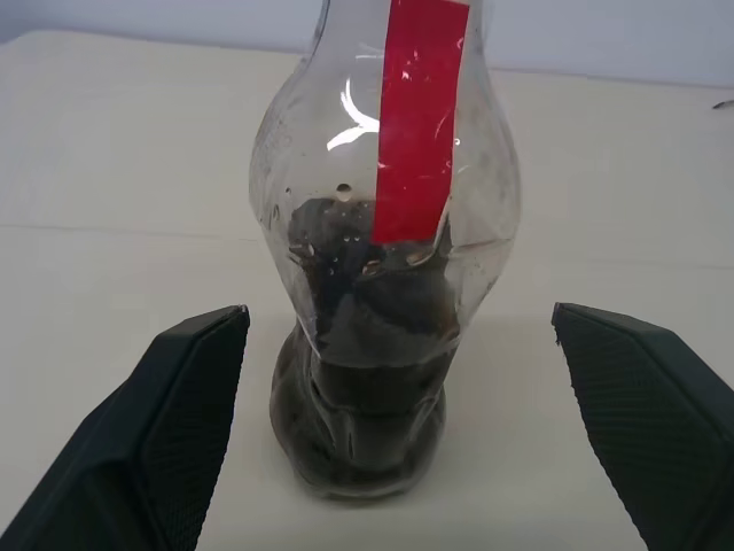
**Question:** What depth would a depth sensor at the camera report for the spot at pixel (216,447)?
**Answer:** 7.9 cm

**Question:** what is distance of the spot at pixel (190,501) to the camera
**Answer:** 6.8 cm

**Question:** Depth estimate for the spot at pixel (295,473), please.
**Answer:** 14.6 cm

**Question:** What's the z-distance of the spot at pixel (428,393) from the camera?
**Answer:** 11.5 cm

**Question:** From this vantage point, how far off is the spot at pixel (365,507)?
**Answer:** 14.1 cm

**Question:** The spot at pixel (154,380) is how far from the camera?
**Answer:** 6.6 cm

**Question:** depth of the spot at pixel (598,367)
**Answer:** 8.4 cm

